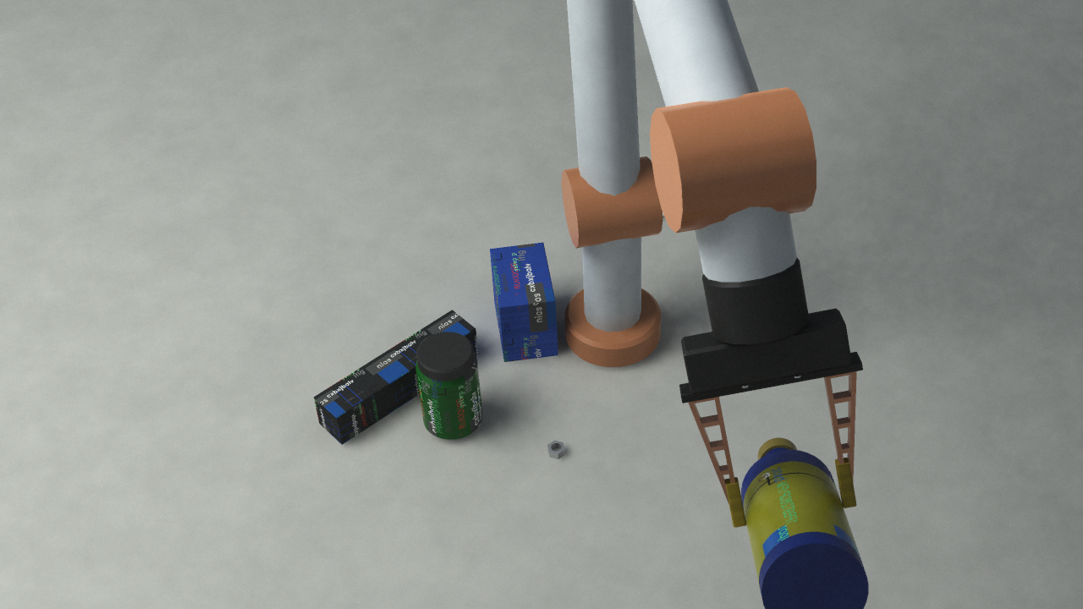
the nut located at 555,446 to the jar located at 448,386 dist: 0.13 meters.
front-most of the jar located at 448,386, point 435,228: The jar located at 448,386.
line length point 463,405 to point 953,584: 0.49 meters.
